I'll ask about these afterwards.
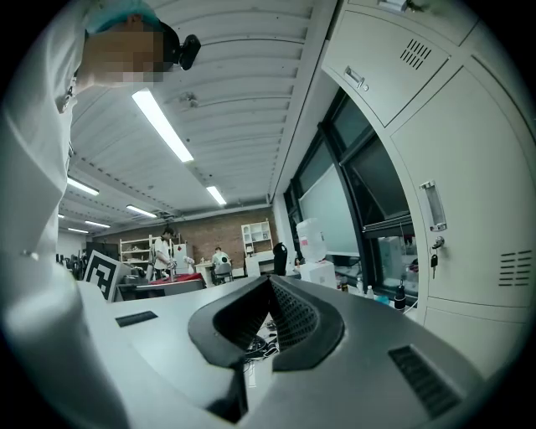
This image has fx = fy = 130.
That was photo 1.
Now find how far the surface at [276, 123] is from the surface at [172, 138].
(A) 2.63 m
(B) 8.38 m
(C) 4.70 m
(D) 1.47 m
D
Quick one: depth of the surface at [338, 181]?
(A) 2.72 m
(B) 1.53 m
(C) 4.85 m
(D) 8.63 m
B
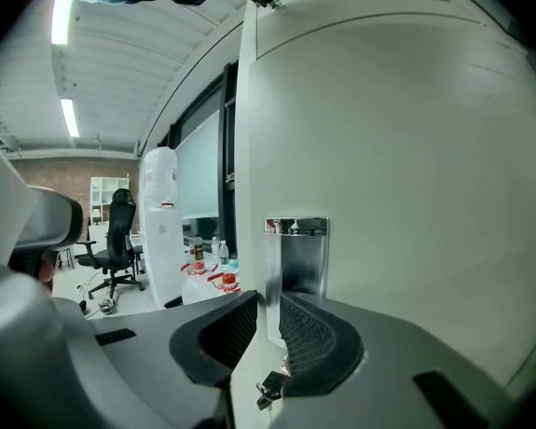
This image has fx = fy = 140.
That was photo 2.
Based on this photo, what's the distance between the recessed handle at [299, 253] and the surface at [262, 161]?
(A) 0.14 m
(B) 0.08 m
B
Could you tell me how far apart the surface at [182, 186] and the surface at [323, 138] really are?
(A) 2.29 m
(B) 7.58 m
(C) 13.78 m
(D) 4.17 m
A
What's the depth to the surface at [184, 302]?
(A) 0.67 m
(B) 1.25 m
A
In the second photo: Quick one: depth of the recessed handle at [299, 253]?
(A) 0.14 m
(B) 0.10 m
B
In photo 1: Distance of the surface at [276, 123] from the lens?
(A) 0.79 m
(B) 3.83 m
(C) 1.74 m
C
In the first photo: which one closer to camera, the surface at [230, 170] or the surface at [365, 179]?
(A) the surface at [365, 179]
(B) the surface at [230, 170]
A
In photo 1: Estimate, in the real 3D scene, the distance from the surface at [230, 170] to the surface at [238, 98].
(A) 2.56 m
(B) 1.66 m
B
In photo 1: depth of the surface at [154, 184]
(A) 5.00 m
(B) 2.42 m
B
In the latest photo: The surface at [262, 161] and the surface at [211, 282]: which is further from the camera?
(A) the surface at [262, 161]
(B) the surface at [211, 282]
B
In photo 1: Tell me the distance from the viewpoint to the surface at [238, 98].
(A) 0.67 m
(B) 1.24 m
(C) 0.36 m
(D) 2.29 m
B
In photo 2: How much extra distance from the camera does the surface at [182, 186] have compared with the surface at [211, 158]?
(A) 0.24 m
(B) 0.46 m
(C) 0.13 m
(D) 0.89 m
B
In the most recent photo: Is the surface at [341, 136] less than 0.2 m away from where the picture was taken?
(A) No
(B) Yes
B
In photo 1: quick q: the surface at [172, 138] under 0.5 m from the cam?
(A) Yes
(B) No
B
